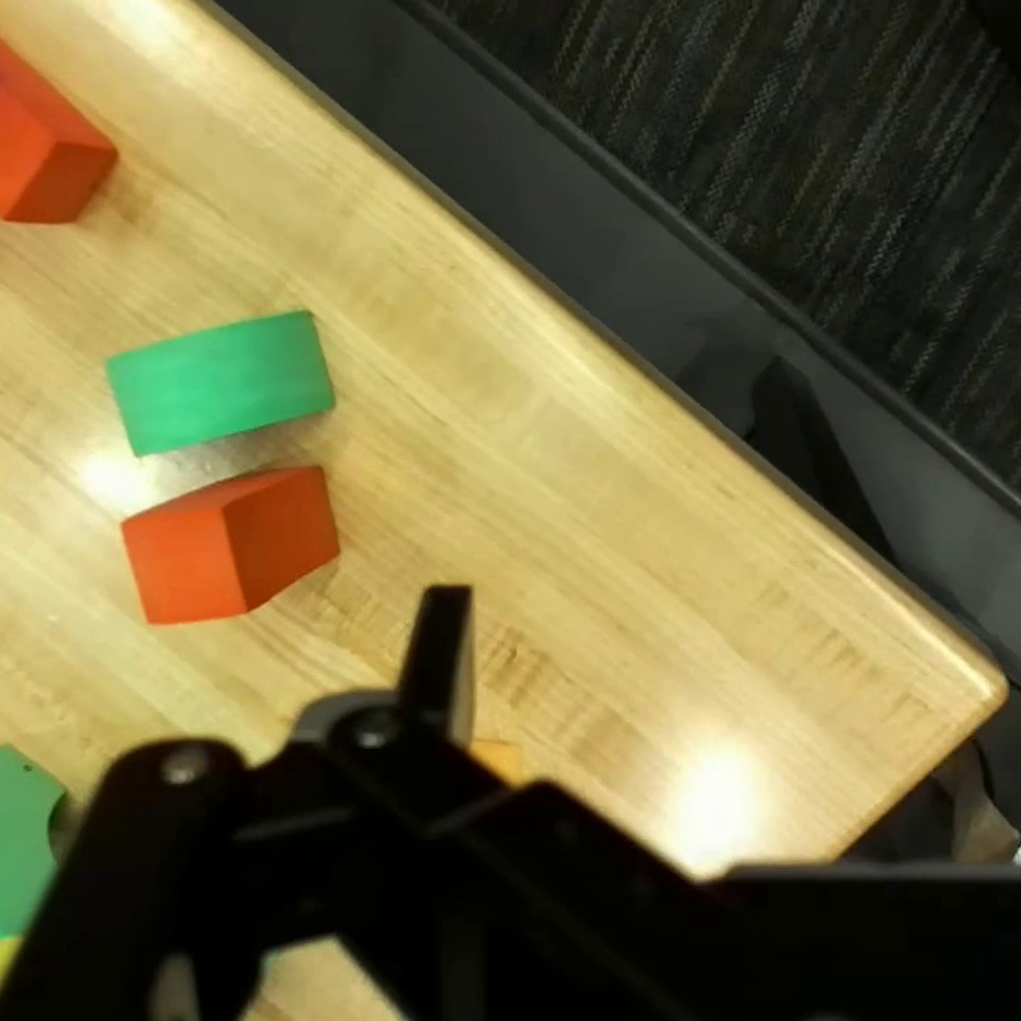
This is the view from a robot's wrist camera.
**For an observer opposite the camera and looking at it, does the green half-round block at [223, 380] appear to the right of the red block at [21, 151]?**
no

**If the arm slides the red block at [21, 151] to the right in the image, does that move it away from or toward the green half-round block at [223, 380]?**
toward

